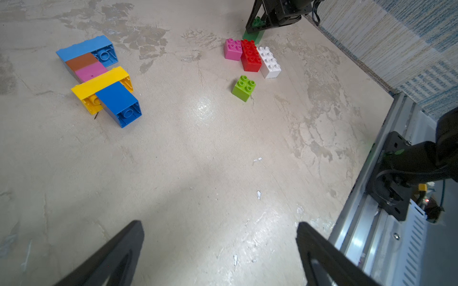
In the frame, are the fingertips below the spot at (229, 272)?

No.

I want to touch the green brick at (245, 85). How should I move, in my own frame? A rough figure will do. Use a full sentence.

The arm brings its fingertips to the green brick at (245, 85) by translating the gripper 4 cm right, 4 cm up and 23 cm forward.

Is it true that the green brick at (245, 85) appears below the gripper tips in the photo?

No.

